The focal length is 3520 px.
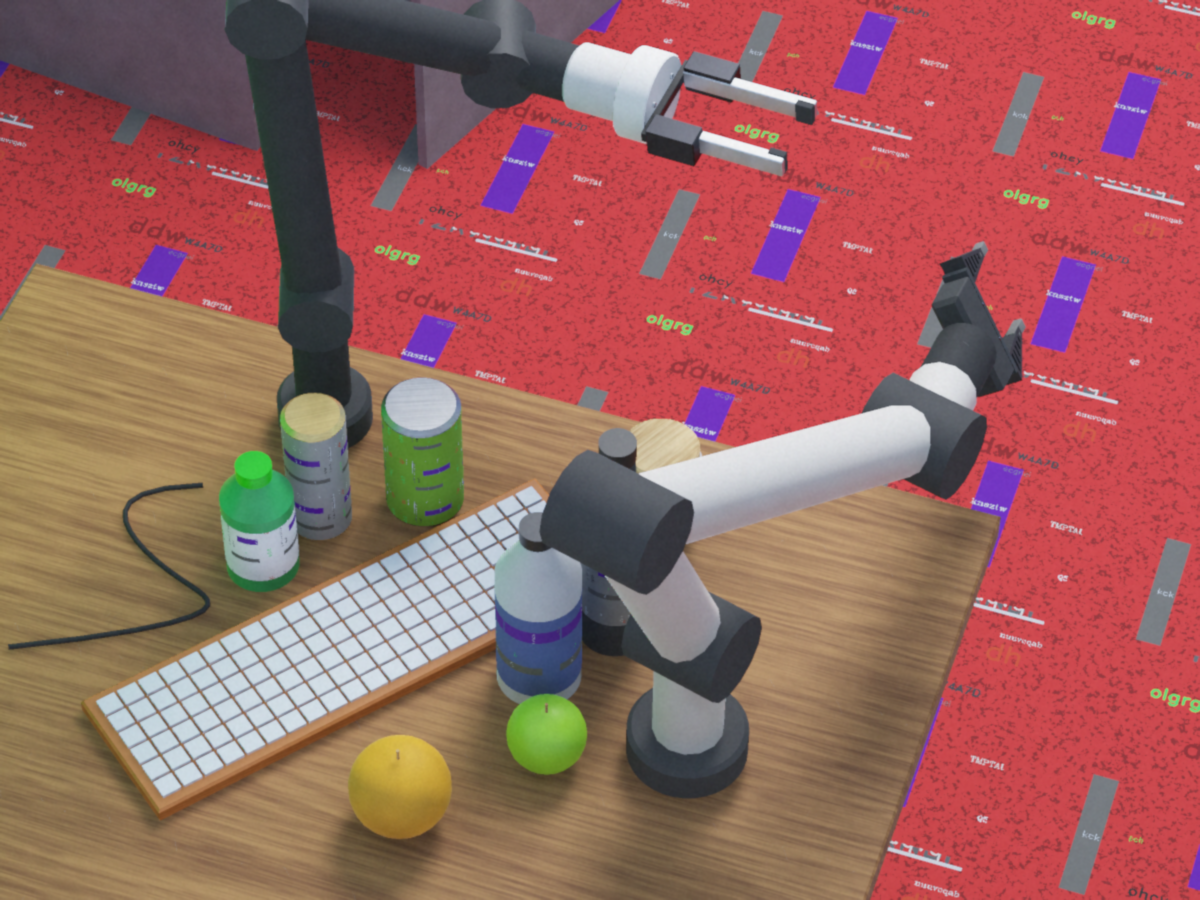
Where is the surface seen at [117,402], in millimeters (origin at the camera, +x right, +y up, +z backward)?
(-419, 41, -3058)

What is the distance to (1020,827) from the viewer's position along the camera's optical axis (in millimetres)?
3778

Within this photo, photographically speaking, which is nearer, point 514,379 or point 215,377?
point 215,377

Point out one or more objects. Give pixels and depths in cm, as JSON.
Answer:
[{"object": "bottle", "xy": [537, 617], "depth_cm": 275.5}]

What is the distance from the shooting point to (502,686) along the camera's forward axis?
2.85 metres

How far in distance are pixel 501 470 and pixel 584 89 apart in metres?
0.36

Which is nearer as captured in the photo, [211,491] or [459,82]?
[211,491]

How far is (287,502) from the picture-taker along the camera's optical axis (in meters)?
2.87

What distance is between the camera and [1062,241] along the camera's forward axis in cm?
435.8

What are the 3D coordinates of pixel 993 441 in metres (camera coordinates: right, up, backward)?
(0.463, 0.010, -4.140)

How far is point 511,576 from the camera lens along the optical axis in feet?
9.01

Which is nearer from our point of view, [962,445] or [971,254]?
[962,445]

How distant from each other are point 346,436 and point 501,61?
13.06 inches

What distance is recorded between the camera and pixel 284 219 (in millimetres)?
2830

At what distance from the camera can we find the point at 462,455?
2.94 metres

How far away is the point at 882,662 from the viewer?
2877mm

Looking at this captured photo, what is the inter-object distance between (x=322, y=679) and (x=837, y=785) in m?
0.42

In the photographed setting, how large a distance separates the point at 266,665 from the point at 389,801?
205 millimetres
